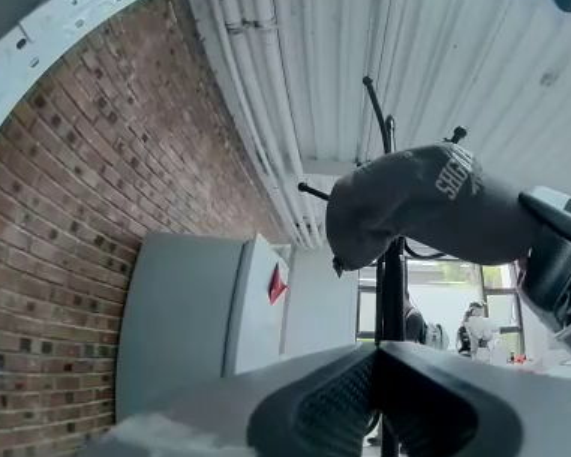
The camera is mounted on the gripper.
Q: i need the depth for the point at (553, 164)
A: 1253 millimeters.
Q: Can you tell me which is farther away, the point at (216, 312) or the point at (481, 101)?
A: The point at (481, 101).
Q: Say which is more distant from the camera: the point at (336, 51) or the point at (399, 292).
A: The point at (336, 51).
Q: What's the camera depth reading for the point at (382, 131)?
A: 445 millimeters.
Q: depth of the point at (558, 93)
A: 744 millimeters.
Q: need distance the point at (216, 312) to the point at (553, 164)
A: 3252 millimeters.
